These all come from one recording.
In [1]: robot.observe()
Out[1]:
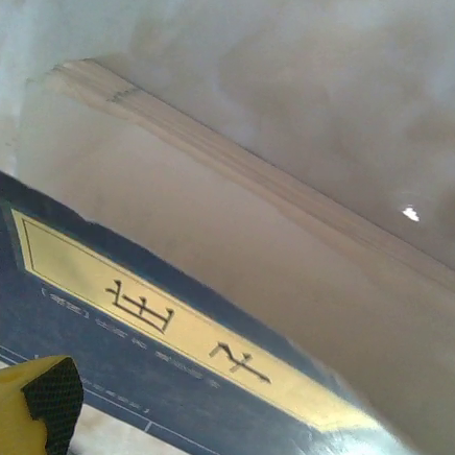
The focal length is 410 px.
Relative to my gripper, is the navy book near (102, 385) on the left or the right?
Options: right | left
left
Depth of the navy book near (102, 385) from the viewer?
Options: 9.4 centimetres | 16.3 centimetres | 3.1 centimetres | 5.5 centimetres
16.3 centimetres
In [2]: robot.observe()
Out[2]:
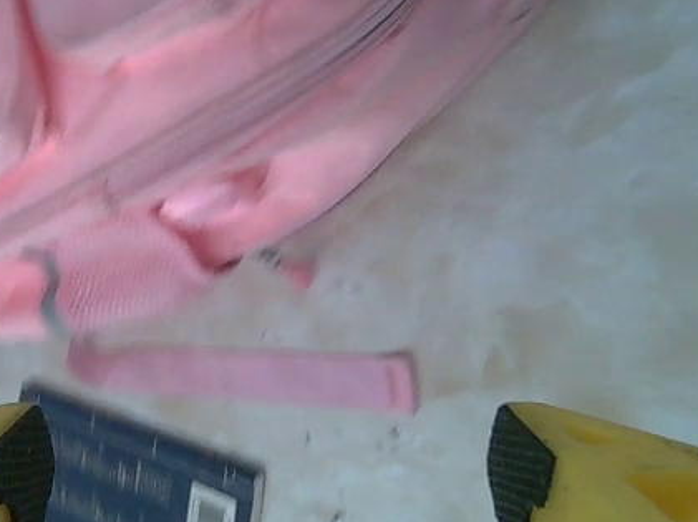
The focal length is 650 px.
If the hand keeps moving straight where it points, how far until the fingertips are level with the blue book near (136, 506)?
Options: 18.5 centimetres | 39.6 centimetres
18.5 centimetres
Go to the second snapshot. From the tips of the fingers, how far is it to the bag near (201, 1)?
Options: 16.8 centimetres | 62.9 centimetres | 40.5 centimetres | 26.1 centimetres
16.8 centimetres
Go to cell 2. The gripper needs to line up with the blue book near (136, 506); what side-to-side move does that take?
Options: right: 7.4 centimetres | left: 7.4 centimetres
left: 7.4 centimetres
